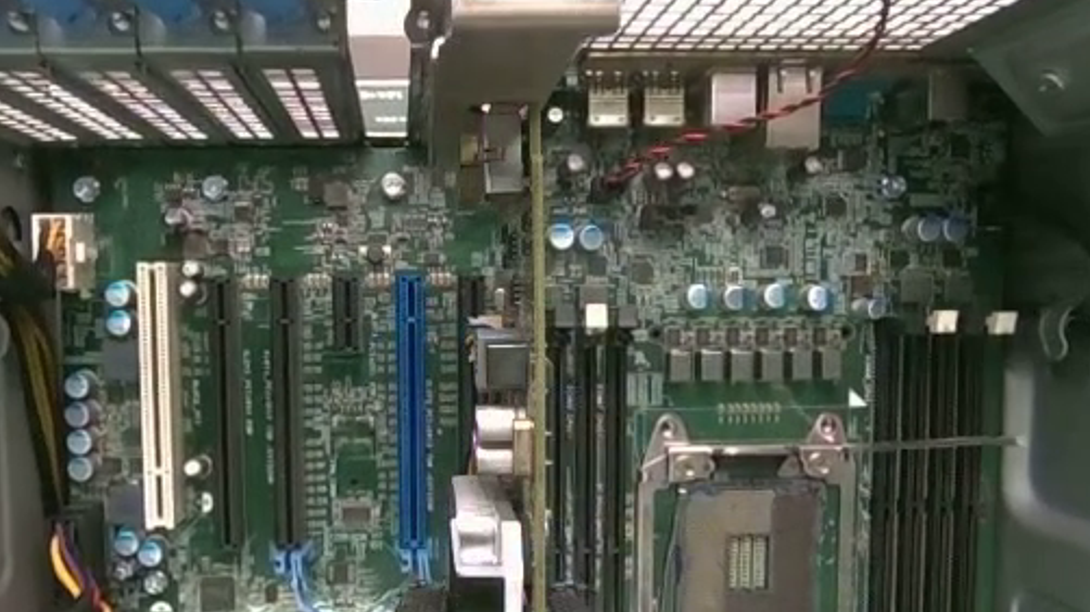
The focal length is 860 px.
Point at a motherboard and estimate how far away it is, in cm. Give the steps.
Pixel: (296, 324)
Endpoints: (65, 416), (874, 378)
Apparent size = √((874 - 65)² + (416 - 378)²) = 810 px
True size ≈ 27.2 cm
Depth = focal length × true size / apparent size = 860 × 27.2 / 810 = 28.9 cm
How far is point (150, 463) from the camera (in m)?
0.273
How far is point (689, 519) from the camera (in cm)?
29.3
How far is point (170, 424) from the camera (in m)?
0.272
